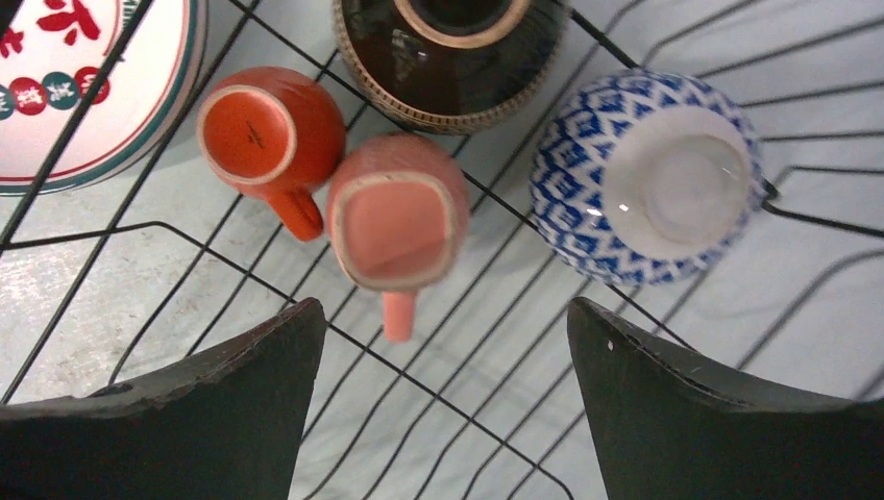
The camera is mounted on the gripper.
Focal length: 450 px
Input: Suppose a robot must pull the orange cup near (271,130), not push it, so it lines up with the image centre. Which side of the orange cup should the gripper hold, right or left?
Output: right
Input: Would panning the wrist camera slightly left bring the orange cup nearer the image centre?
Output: yes
